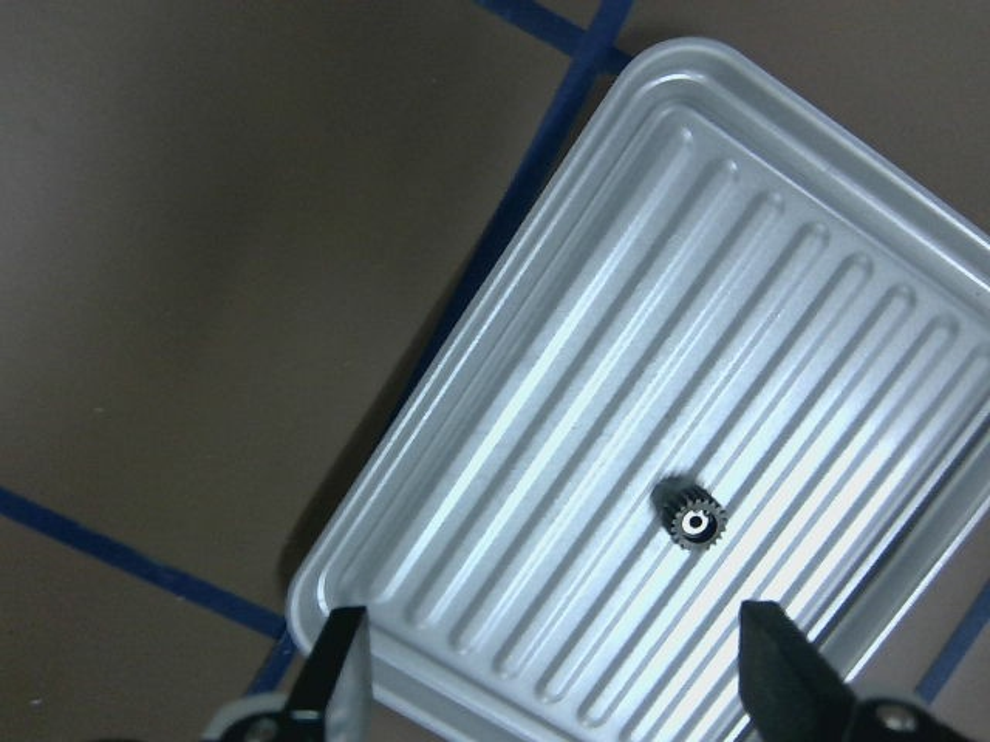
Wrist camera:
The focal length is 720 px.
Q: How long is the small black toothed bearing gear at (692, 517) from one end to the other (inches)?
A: About 1.1 in
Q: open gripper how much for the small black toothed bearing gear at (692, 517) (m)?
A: About 0.020 m
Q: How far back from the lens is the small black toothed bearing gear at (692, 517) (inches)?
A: About 10.4 in
